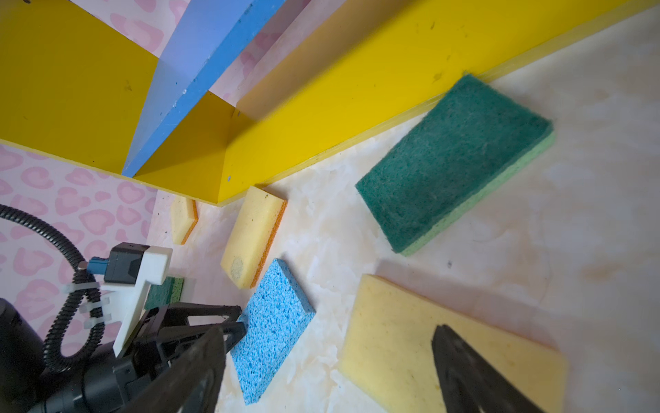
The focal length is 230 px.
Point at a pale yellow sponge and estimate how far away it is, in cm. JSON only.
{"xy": [386, 359], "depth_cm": 15.2}
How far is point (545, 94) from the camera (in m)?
0.15
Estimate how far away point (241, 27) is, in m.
0.14
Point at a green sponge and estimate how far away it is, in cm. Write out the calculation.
Pixel: (477, 136)
Endpoints: (420, 121), (481, 198)
Apparent span = √((481 - 420)² + (198 - 121)²) = 98 px
True span ≈ 6.9 cm
Distance = focal length × true span / apparent span = 230 × 6.9 / 98 = 16.2 cm
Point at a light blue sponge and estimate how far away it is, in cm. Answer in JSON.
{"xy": [278, 314], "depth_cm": 23.7}
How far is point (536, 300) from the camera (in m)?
0.13
